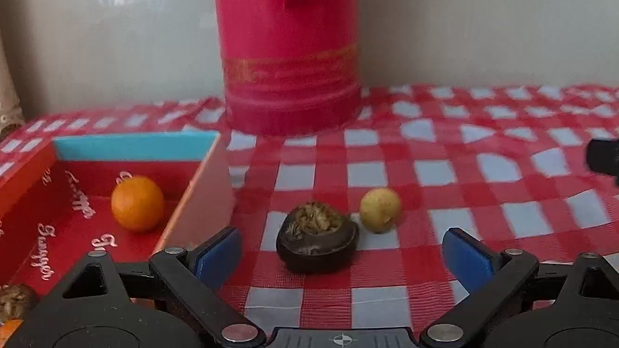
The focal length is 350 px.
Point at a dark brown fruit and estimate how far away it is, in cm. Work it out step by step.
Position in the image: (316, 238)
Edges: (282, 224), (350, 258)
Span in the image = √((350 − 282)² + (258 − 224)²) = 76 px
Physical span ≈ 4.3 cm
Depth = focal length × physical span / span in the image = 350 × 4.3 / 76 = 19.8 cm
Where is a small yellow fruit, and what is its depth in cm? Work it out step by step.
Position in the image: (379, 210)
Edges: (380, 187), (380, 233)
Span in the image = 233 − 187 = 46 px
Physical span ≈ 2.8 cm
Depth = focal length × physical span / span in the image = 350 × 2.8 / 46 = 21.3 cm
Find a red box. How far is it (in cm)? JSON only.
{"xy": [198, 199], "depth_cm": 17.0}
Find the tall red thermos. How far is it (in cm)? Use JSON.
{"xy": [287, 12], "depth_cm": 27.6}
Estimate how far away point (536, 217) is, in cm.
21.6
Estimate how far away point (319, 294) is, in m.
0.175
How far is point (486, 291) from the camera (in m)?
0.075
